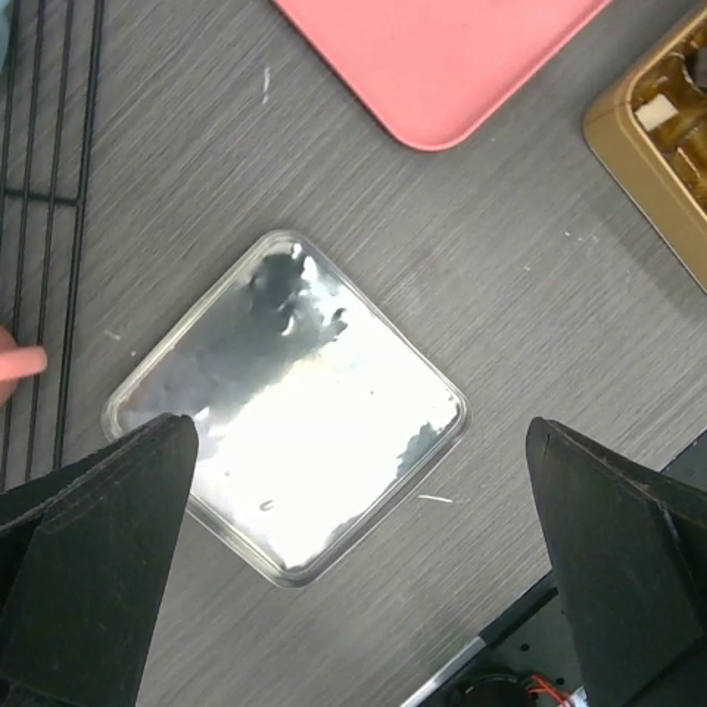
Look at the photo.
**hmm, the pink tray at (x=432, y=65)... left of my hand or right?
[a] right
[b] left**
[a] right

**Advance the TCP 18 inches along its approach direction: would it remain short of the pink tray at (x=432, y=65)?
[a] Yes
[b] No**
[b] No

